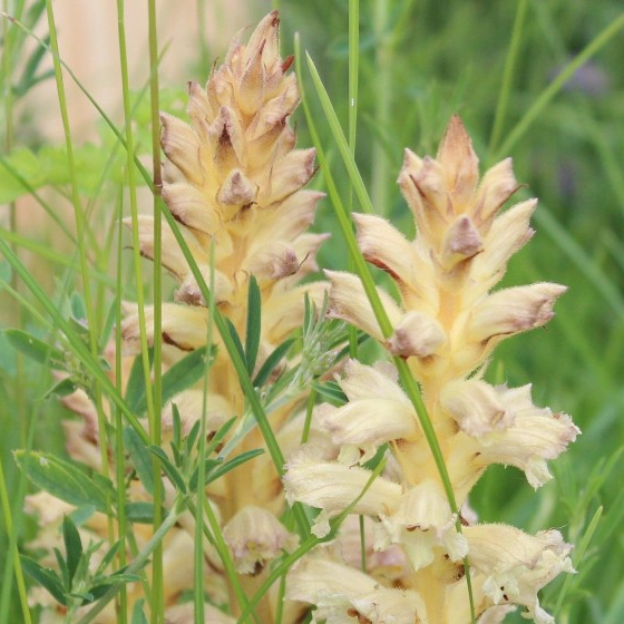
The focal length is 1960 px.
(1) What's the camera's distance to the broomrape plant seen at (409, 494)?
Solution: 36.2 cm
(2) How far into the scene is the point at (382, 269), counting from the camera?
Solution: 36.2 cm
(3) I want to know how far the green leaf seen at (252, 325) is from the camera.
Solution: 38.6 cm
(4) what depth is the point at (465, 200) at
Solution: 35.6 cm
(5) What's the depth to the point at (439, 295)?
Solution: 36.3 cm
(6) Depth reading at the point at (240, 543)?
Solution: 40.0 cm
